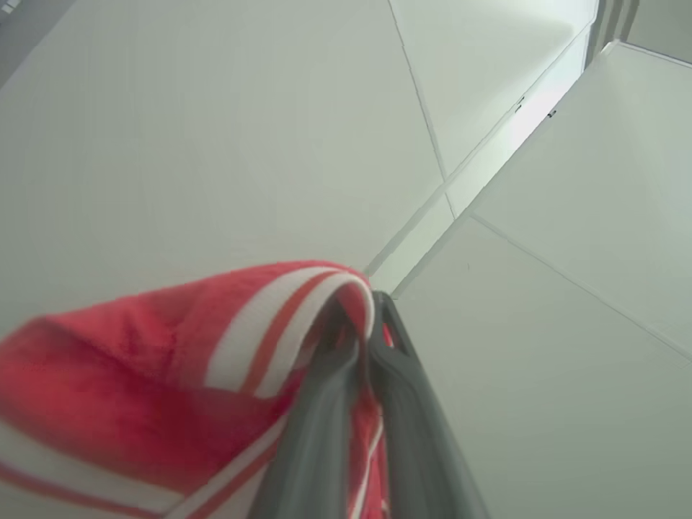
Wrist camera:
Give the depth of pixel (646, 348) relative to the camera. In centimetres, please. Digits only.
67.3
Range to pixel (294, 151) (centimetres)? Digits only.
71.4
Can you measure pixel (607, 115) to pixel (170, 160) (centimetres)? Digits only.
109.0
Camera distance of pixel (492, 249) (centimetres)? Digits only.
87.2
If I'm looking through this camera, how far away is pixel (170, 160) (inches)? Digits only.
24.2
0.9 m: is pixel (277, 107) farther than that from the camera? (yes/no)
no
